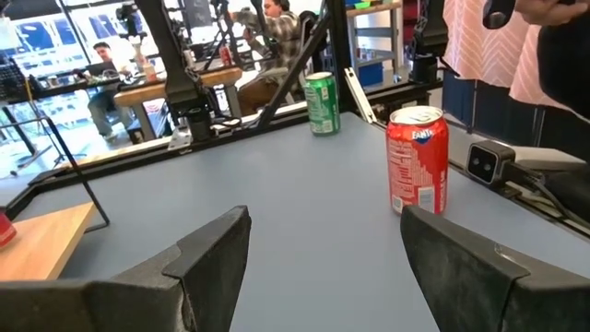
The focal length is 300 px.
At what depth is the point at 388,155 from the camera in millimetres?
350

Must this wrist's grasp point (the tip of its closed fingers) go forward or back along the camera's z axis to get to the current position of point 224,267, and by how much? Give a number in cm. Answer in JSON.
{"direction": "back", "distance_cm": 2.9}

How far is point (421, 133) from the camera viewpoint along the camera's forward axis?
1.011ft

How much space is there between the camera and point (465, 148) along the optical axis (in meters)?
0.50

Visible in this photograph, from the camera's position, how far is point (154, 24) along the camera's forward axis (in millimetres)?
571

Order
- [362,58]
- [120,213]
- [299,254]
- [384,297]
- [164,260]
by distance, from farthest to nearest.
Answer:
[362,58] → [120,213] → [299,254] → [384,297] → [164,260]

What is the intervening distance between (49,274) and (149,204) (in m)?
0.20

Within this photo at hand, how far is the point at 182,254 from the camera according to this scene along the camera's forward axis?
0.07 meters

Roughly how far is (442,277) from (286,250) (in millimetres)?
288

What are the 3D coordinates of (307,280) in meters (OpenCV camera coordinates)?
(0.010, 0.115, 0.308)

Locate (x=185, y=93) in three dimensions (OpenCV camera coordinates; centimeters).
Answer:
(-24.0, -16.2, 63.9)

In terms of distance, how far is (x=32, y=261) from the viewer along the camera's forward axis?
339 millimetres

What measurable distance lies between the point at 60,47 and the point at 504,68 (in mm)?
4057

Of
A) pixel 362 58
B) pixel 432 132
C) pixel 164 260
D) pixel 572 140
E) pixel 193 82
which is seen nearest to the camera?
pixel 164 260

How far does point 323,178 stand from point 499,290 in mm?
436

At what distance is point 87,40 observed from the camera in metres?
3.10

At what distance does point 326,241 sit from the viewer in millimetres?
358

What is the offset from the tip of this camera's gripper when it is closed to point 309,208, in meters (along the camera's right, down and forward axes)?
(0.006, 0.037, 0.317)

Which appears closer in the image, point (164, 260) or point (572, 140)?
point (164, 260)

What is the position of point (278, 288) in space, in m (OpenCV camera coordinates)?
(-0.019, 0.122, 0.305)

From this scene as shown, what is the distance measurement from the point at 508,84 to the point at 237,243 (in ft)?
7.45

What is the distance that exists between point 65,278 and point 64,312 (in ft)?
1.43

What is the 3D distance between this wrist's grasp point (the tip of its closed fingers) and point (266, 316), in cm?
20.8

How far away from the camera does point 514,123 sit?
6.608 ft

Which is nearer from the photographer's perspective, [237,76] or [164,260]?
[164,260]

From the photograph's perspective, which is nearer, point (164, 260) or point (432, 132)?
point (164, 260)

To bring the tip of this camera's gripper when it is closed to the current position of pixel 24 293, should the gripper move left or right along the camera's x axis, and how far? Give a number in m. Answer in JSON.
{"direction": "left", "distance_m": 0.043}
